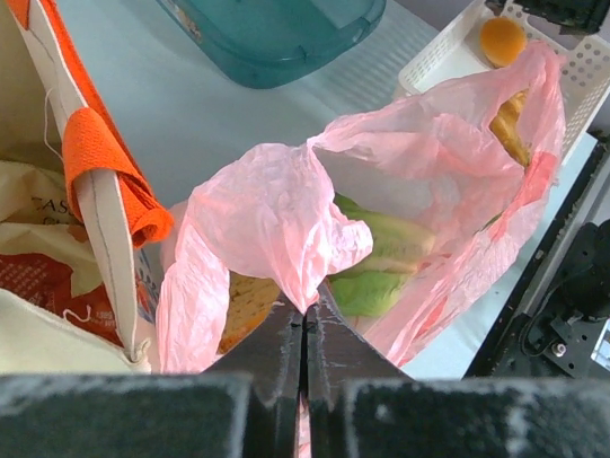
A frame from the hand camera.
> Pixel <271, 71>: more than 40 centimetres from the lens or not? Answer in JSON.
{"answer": true}
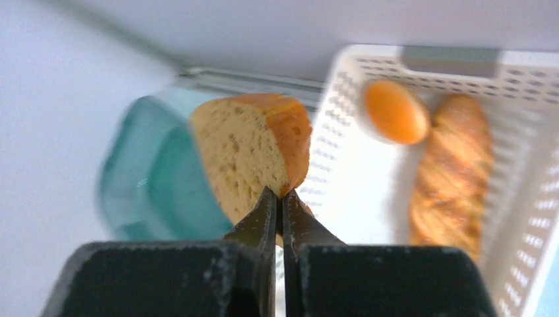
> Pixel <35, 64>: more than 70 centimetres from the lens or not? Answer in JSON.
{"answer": false}
